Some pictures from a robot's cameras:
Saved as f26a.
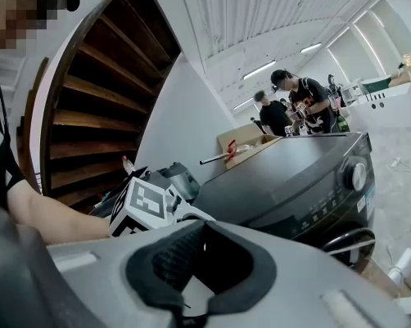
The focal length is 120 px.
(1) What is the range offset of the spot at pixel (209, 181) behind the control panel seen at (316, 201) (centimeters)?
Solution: 56.7 centimeters
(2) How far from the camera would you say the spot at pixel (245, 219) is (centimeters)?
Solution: 24.2 centimeters
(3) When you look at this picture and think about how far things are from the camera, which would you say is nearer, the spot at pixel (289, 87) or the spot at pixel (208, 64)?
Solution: the spot at pixel (289, 87)
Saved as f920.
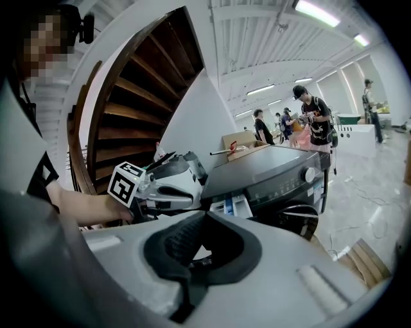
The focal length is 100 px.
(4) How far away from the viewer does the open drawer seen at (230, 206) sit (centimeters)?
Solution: 37.9 centimeters
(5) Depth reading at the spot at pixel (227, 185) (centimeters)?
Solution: 44.5 centimeters
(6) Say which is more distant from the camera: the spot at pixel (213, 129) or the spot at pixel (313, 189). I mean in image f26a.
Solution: the spot at pixel (213, 129)
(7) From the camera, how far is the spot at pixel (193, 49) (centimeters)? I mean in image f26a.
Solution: 135.0 centimeters
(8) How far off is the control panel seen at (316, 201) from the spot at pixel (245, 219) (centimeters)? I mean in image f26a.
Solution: 15.6 centimeters
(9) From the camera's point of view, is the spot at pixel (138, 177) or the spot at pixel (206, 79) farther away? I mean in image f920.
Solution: the spot at pixel (206, 79)
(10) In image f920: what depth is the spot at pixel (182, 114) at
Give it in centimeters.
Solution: 170.2 centimeters
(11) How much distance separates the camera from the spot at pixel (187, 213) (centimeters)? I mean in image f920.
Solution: 9.7 centimeters
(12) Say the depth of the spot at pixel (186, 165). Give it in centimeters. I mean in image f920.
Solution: 82.4 centimeters
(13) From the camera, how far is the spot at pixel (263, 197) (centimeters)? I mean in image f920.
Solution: 34.8 centimeters
